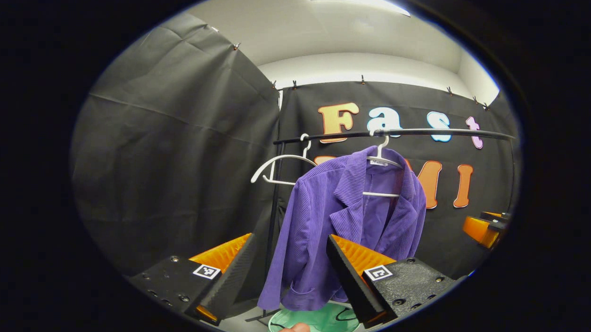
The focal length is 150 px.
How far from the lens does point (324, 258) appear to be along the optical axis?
27.8cm

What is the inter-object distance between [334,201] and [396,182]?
7.39 inches

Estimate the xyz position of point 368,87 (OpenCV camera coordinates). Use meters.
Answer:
(0.508, -0.619, 0.826)

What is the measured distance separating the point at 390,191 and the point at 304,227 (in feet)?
0.801

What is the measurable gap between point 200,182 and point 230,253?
0.527 meters

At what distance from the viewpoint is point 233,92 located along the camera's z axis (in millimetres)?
631

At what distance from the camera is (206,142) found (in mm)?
530

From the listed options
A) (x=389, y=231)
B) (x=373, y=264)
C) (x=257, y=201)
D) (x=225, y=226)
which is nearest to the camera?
(x=373, y=264)

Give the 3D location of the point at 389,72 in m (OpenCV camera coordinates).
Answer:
(0.998, -1.126, 1.055)

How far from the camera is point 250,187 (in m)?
0.822

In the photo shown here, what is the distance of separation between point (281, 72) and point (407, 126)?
67.84 inches

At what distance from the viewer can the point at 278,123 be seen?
3.520 feet

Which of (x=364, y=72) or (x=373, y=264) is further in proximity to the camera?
(x=364, y=72)

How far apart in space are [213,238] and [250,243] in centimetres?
59.9

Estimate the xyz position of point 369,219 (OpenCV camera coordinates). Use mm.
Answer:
(193, 156, 334)

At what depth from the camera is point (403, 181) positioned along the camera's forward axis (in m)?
0.307

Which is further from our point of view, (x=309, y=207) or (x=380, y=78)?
(x=380, y=78)

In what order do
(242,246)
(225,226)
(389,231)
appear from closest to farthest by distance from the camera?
(242,246) < (389,231) < (225,226)

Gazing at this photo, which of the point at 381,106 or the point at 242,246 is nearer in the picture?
the point at 242,246

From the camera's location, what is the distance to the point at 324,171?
323mm

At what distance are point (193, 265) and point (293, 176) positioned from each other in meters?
0.925

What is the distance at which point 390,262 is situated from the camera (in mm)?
74

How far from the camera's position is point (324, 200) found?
1.005 feet
